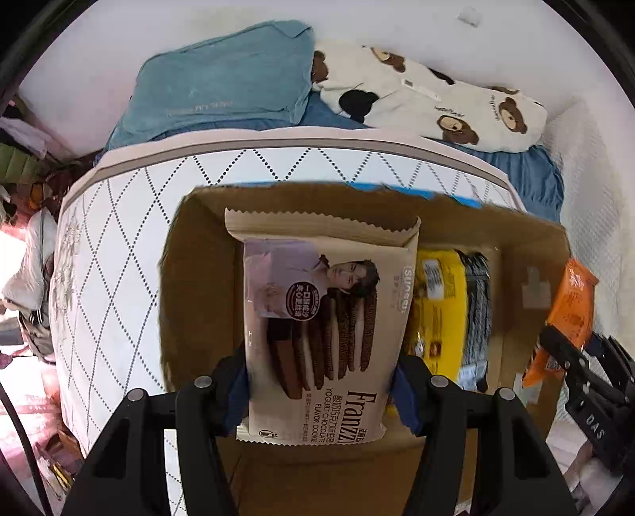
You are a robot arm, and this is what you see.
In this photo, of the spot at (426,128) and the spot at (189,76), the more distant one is the spot at (426,128).
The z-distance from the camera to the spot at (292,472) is 18.9 cm.
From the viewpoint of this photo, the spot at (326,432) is 9.8 cm away.
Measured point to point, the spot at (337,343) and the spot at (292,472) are 21.4 cm apart.
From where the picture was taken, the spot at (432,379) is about 7.7 cm away.
